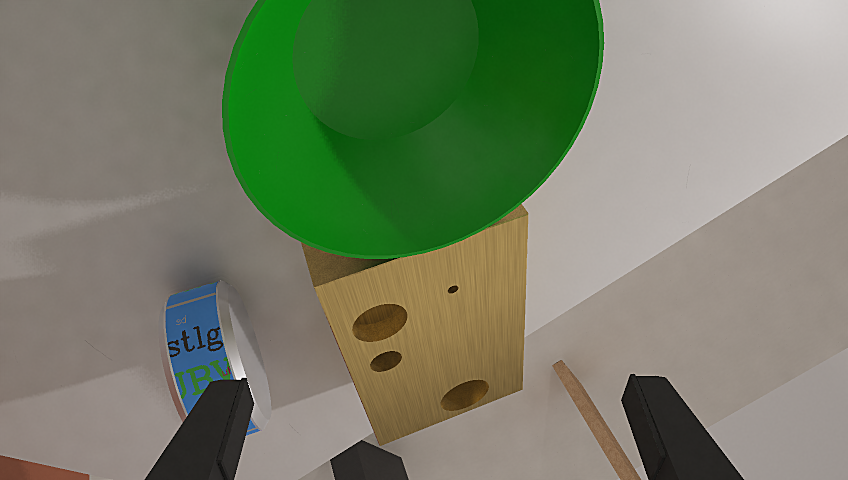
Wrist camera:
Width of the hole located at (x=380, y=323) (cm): 3
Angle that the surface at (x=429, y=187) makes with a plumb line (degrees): 32
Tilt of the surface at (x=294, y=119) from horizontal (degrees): 54
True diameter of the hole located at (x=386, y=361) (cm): 2
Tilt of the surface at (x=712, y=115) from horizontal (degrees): 0
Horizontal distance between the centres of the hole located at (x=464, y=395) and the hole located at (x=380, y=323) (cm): 12
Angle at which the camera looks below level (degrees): 42
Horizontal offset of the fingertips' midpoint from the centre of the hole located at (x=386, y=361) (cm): 18
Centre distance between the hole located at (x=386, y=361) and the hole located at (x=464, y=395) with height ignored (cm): 9
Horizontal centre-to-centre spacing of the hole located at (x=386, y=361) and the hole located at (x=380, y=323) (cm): 4
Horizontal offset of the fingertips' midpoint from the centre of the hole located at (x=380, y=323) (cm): 14
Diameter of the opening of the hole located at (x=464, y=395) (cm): 4
